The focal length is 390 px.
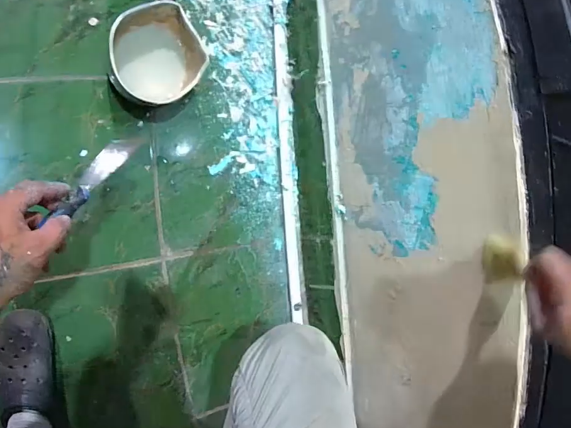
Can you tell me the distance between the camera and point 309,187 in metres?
0.787

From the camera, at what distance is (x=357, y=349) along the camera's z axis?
0.724 m

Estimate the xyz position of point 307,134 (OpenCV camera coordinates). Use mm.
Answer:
(43, -161, 777)

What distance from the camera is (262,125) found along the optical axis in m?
0.761

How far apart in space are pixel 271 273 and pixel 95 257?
0.348 m

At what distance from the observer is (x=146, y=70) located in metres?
0.584

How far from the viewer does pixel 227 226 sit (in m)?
0.715

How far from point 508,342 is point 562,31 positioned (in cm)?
45.0

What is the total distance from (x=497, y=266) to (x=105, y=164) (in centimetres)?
60.5

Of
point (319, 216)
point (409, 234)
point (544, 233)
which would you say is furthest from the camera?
point (319, 216)

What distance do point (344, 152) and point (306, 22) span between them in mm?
303

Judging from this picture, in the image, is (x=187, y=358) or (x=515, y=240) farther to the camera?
(x=187, y=358)

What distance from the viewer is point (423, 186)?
576 millimetres

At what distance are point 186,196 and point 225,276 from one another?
0.163m

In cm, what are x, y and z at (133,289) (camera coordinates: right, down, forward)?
(-25.4, 12.1, 60.1)

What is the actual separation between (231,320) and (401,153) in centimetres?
42.9

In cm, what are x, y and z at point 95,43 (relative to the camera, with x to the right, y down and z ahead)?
(-32.9, -28.5, 55.4)

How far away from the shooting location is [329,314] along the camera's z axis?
78.5cm

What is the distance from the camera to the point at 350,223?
0.713m

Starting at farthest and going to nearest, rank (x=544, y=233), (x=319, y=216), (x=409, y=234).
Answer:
1. (x=319, y=216)
2. (x=409, y=234)
3. (x=544, y=233)

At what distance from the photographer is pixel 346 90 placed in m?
0.687
